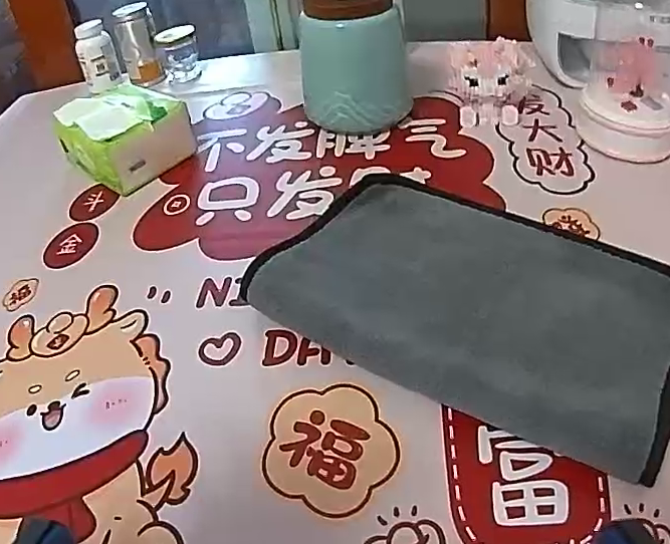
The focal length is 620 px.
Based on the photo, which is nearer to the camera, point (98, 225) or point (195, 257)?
point (195, 257)

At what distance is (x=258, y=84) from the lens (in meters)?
0.737

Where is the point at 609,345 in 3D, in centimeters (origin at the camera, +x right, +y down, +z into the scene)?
(18.0, 4.5, 37.4)

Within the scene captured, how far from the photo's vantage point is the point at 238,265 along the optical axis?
1.595 feet

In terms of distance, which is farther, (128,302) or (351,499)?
(128,302)

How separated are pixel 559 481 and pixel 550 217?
0.244 meters

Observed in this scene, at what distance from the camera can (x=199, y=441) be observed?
36.6 cm

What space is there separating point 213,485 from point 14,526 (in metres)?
0.138

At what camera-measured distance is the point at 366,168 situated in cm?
56.7

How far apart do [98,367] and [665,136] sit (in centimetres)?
53.9

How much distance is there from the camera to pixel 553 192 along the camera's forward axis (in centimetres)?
51.3

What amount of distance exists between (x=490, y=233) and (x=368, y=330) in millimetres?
143

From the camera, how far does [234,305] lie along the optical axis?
1.482 ft

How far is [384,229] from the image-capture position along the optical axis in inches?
18.94

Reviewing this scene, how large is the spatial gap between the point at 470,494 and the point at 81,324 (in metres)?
0.320

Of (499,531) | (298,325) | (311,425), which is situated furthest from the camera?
(298,325)

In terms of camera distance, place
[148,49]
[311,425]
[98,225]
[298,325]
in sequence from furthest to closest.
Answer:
1. [148,49]
2. [98,225]
3. [298,325]
4. [311,425]

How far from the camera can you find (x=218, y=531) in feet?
1.046

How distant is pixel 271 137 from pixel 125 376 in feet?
1.046

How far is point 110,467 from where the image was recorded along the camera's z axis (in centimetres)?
35.7

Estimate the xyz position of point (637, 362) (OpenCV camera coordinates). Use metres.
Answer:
(0.194, 0.054, 0.358)

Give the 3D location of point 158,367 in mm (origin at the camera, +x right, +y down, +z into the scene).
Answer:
(-124, 66, 415)

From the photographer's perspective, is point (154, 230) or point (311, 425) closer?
point (311, 425)
